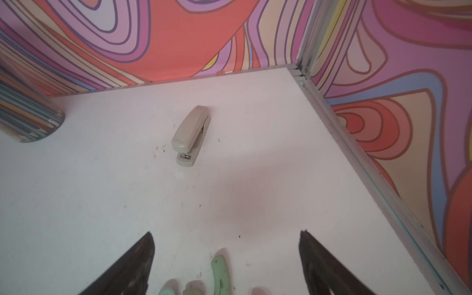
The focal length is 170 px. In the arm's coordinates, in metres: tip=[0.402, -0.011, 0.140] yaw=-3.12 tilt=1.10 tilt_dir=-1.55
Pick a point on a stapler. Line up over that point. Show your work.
Stapler: at (190, 132)
Where the gripper would land: (230, 261)
Offset right in the image ≈ -0.066 m
Offset up in the image ≈ 0.154 m
Image right, in the arm's axes = (cos(yaw), sin(yaw)) = (cos(-3.12), sin(-3.12)) = (-1.000, -0.022)
Image up, in the arm's axes = (-sin(yaw), cos(yaw)) = (0.022, -1.000)
Move = offset right × image right + offset up × image up = -0.066 × (-1.000, -0.022) + 0.154 × (0.022, -1.000) = (0.069, -0.153) m
New position = tip + move = (0.402, -0.011) + (0.069, -0.153) = (0.471, -0.164) m
Length of the move = √(0.069² + (-0.153)²) = 0.168 m
Lined up to begin with (within 0.02 m)? 0.168 ≥ 0.02, so no
